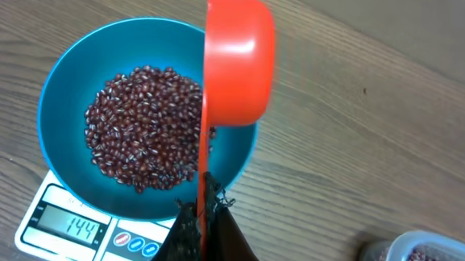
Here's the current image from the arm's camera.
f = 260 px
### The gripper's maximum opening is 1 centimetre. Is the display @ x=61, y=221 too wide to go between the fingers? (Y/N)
Y

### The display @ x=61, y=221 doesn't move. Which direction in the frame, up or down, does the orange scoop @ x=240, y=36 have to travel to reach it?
down

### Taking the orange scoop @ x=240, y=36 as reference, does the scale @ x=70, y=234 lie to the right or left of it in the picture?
left

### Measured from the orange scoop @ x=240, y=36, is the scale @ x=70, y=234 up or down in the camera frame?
down

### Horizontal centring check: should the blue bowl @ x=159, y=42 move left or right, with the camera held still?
right

